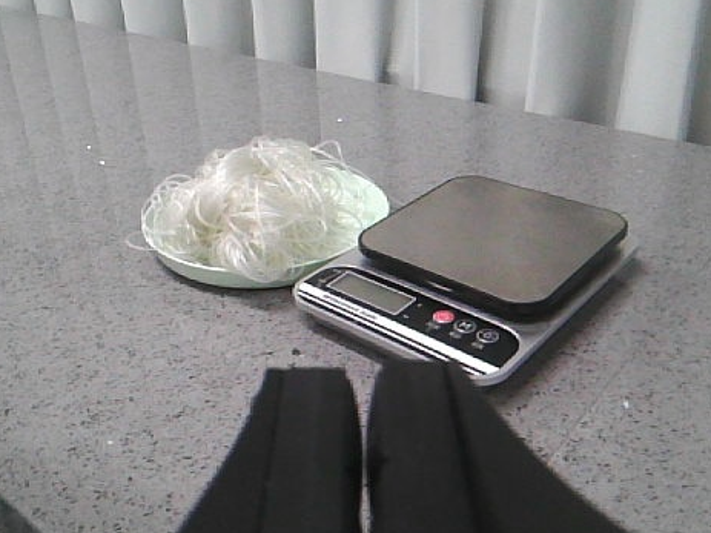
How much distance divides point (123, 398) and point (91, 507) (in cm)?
7.5

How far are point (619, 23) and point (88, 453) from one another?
2.110ft

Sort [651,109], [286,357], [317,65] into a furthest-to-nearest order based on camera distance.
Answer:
[317,65] > [651,109] > [286,357]

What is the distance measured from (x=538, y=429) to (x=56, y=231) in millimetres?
403

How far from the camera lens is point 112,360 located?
17.58 inches

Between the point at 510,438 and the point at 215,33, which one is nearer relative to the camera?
the point at 510,438

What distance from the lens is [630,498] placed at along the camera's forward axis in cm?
35.0

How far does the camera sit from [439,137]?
29.80 inches

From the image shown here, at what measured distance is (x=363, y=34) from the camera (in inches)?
36.63

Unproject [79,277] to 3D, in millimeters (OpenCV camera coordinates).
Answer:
(-194, 7, 532)

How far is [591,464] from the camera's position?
0.37m

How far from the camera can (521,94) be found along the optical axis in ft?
2.76

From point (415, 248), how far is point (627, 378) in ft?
0.47

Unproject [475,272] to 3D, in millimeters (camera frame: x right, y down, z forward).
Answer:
(71, 3, 453)

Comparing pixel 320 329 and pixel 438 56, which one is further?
pixel 438 56

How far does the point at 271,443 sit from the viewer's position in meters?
0.09

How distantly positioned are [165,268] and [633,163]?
0.42 metres

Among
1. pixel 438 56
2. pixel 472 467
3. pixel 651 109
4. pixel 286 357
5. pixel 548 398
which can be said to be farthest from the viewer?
pixel 438 56

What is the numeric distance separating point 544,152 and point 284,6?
47.1 centimetres

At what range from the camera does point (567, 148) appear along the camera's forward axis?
28.45 inches

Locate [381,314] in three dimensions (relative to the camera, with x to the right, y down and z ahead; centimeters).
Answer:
(1.5, 2.7, 44.0)

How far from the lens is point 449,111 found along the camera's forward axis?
828 mm

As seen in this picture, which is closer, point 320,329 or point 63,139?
point 320,329
